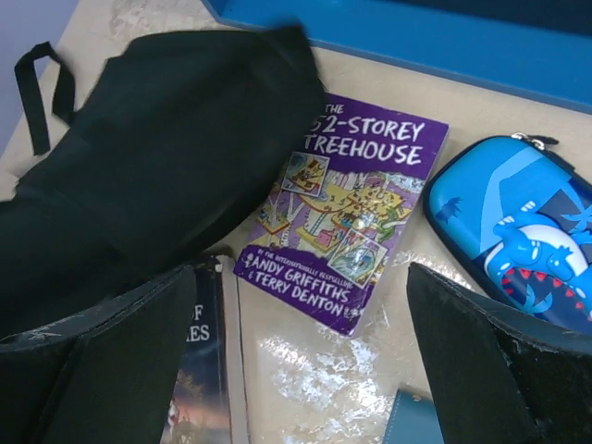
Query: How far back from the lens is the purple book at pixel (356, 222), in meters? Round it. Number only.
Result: 0.31
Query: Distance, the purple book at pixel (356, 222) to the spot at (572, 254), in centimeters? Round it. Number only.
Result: 16
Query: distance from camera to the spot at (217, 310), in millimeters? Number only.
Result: 333
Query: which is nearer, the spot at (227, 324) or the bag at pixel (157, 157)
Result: bag at pixel (157, 157)
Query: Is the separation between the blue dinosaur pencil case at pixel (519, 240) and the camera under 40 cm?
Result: yes
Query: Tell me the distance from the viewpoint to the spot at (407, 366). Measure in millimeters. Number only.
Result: 302
